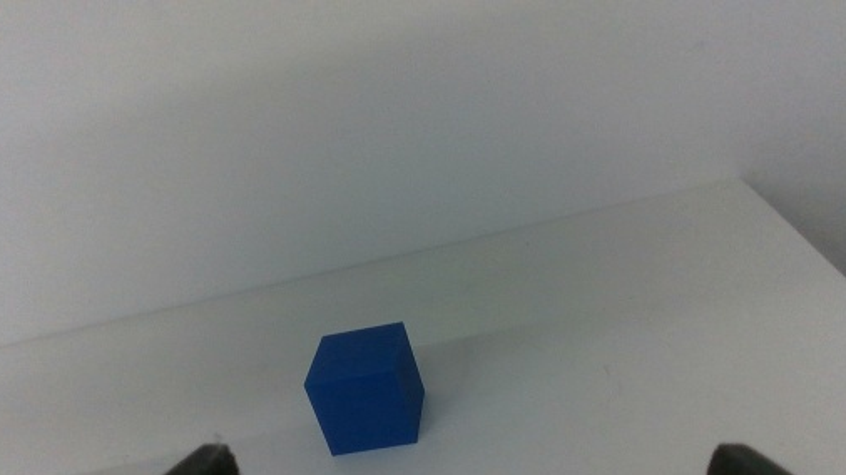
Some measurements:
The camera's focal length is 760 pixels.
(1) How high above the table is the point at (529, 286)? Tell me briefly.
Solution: Its height is 0mm.
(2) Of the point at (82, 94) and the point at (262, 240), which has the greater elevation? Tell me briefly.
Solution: It's the point at (82, 94).
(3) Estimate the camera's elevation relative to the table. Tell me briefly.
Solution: It's 264mm up.
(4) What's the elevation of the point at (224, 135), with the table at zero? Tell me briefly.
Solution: It's 130mm up.
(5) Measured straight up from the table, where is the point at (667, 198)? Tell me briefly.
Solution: It's 0mm up.
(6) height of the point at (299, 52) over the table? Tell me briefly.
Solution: It's 179mm up.
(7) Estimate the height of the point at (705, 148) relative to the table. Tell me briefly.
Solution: Its height is 33mm.
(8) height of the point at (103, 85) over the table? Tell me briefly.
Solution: Its height is 189mm.
